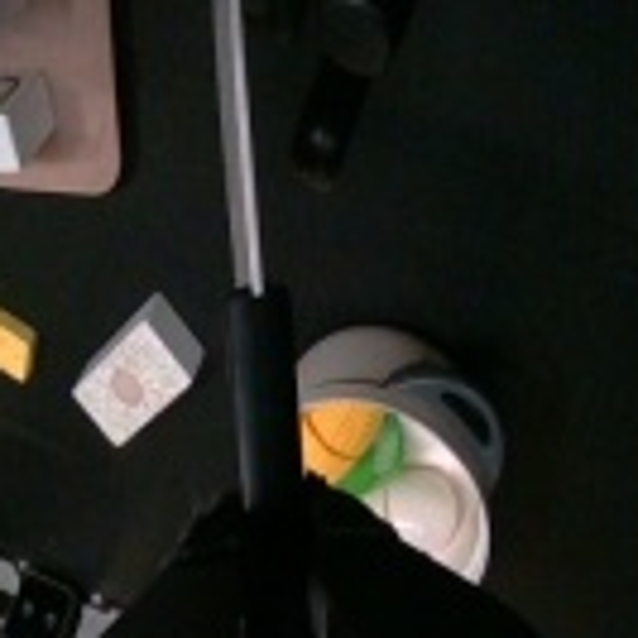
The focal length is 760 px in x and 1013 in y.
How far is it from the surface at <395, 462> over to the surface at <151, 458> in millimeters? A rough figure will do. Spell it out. one hundred fifty-seven millimetres
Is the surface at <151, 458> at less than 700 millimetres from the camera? yes
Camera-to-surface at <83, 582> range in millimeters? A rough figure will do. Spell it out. five hundred thirty-two millimetres
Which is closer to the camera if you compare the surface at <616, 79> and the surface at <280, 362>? the surface at <280, 362>
